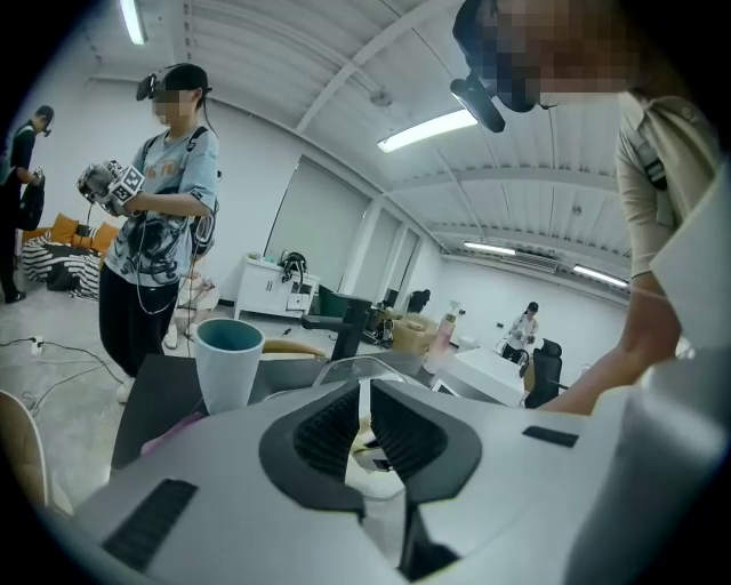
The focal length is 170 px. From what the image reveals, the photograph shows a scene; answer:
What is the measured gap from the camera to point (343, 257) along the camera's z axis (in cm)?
325.2

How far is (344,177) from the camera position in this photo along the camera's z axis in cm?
268.8

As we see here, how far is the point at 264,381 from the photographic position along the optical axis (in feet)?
0.921

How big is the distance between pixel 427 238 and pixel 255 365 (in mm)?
4684

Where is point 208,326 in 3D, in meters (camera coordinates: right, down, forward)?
(-0.193, 0.043, 0.171)

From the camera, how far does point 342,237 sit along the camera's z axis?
311.2 cm

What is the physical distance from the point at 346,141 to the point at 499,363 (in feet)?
11.938

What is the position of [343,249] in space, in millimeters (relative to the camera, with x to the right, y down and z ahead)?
(-368, -814, 3197)

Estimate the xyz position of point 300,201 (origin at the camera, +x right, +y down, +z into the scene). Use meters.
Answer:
(-0.985, -1.453, 2.474)

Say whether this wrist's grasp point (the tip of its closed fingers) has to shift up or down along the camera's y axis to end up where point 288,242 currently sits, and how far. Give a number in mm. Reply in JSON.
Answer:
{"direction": "up", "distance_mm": 843}

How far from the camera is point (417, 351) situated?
2.792m

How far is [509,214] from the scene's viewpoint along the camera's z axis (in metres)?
2.237

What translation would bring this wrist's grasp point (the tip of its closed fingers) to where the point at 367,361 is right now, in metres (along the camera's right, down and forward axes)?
(0.004, 0.123, 0.308)

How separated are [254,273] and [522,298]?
5.374 metres

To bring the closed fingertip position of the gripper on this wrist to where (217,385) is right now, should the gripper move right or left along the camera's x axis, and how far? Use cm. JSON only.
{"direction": "left", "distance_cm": 16.7}

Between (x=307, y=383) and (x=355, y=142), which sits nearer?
(x=307, y=383)

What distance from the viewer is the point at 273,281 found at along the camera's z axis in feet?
6.669

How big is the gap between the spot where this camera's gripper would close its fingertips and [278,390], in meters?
0.265

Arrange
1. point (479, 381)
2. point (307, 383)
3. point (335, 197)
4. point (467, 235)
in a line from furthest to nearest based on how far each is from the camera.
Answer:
point (467, 235) → point (335, 197) → point (479, 381) → point (307, 383)

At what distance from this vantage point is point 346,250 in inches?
127.86

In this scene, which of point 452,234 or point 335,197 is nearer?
point 335,197

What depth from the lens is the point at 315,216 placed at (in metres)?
2.699

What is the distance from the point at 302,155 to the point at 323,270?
1976 mm

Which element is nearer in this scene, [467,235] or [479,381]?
[479,381]

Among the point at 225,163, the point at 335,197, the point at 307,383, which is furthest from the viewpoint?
the point at 335,197

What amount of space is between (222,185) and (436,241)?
15.740ft

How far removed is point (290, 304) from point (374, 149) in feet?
8.444
